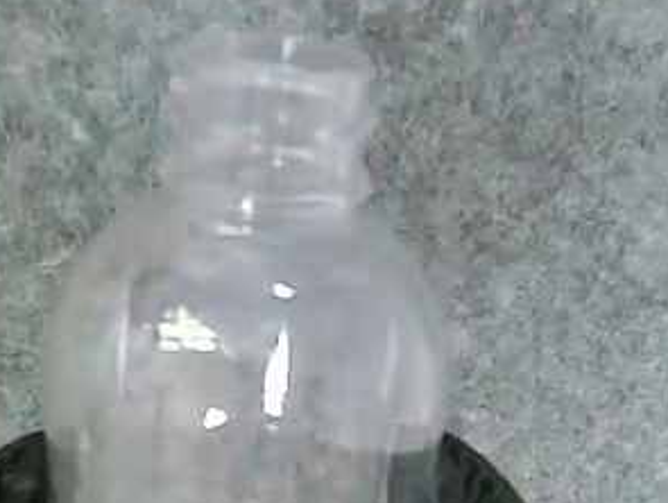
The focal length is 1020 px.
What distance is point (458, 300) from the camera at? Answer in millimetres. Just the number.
225

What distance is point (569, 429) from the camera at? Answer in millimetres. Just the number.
242

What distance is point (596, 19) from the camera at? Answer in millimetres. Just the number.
226

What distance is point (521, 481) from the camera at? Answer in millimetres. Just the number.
240

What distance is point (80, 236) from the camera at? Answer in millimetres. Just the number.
194

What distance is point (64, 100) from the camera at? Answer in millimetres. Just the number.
189

